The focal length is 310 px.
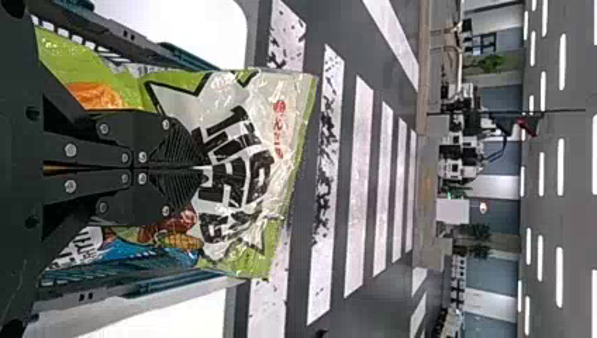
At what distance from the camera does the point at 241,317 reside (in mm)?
1708

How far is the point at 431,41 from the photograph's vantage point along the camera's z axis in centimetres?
619.3

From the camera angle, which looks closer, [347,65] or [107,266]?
[107,266]

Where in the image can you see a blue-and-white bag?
(85, 247)

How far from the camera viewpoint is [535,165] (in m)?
9.37

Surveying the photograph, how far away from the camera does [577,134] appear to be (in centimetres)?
566.2

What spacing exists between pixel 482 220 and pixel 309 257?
13.08 m

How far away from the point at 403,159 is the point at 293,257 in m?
3.44

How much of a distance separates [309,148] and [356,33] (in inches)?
61.11

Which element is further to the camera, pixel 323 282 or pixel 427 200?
pixel 427 200

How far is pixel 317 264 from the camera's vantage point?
8.163 feet

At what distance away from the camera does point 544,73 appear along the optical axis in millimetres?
8431

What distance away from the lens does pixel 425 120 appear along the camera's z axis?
6.00 m

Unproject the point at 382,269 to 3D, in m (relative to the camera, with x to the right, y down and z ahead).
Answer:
(1.136, 1.390, 4.141)

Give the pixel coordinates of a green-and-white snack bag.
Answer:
[242,151]

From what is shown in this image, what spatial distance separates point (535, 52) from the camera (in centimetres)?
973.8

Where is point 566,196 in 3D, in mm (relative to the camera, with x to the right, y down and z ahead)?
(5485, 592, 6190)

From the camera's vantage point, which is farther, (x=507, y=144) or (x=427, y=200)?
(x=507, y=144)

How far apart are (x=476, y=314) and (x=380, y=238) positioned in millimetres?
11891
